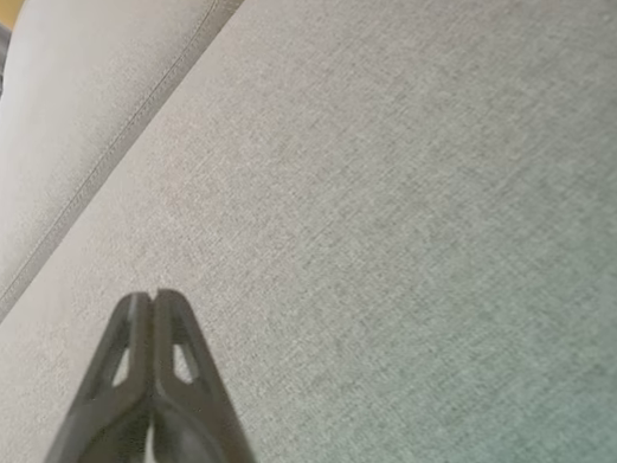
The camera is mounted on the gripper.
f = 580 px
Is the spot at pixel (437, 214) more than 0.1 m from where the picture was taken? yes
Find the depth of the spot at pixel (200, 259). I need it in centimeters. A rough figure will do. The camera is 26 cm from the spot at pixel (200, 259).
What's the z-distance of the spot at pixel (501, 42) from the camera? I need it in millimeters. Close to 211 mm.
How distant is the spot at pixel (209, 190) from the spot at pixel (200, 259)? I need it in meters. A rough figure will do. ~0.04 m
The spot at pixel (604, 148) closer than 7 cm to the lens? no
